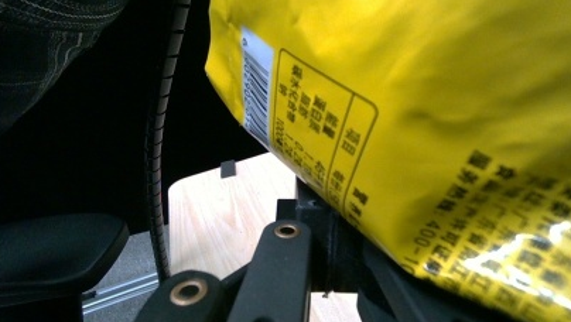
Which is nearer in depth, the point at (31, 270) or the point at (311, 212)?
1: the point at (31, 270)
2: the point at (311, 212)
2
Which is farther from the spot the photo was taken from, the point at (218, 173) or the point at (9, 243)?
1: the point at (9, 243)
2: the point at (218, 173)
2
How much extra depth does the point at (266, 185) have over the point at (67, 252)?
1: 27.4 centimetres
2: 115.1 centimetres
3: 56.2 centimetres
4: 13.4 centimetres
4
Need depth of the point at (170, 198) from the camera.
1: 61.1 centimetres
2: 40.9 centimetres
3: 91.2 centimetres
2
